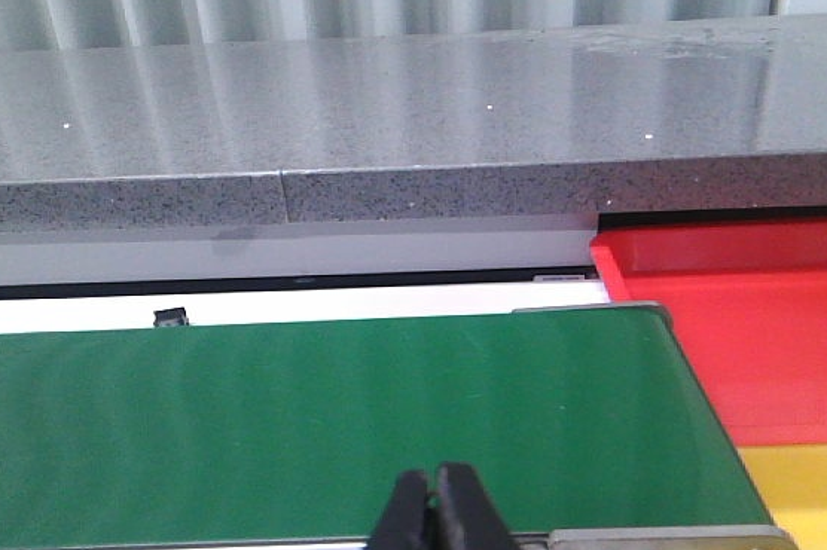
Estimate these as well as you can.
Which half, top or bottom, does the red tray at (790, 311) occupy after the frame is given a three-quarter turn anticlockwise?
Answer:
bottom
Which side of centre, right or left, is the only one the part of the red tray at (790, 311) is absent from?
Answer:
left
